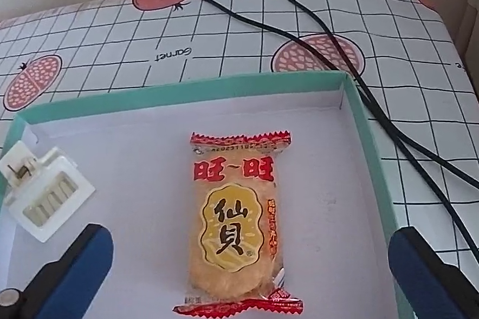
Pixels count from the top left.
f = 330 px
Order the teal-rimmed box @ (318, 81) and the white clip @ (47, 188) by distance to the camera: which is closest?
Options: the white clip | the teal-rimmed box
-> the white clip
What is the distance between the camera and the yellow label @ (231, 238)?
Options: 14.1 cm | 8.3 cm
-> 14.1 cm
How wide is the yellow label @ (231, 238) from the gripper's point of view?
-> 2.5 cm.
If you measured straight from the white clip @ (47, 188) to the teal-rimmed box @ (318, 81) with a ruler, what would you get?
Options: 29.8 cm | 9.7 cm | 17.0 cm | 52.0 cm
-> 17.0 cm
